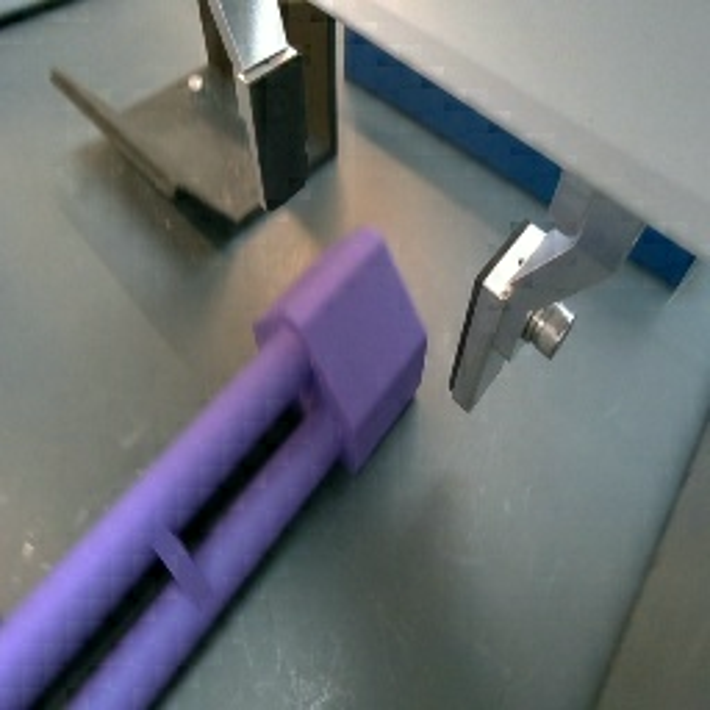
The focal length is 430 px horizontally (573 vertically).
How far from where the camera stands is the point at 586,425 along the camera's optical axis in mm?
173

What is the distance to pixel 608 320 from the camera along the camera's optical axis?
199 millimetres

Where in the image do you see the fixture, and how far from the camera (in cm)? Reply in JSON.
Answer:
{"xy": [165, 140], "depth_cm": 25.6}

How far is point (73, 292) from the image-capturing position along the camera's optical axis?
207 mm

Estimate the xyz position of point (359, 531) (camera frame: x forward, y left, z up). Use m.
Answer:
(0.152, -0.004, -0.047)

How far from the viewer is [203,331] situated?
0.20 m

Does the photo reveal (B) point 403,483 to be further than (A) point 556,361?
No

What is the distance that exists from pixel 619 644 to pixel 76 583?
15.7 cm

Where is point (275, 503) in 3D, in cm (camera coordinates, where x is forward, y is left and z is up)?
(14.0, 2.3, -3.6)

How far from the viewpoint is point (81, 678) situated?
0.13 meters

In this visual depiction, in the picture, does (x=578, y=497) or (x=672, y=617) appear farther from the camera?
(x=578, y=497)

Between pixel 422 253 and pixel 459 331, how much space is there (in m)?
0.04

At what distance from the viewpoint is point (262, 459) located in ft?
0.54

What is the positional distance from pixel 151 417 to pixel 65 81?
0.16m

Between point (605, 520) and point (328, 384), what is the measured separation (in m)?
0.11

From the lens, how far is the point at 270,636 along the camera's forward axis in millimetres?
136

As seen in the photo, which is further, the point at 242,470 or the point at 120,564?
the point at 242,470

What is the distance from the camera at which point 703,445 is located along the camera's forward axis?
0.16 meters

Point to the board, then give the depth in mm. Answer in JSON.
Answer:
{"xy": [461, 126], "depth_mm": 256}
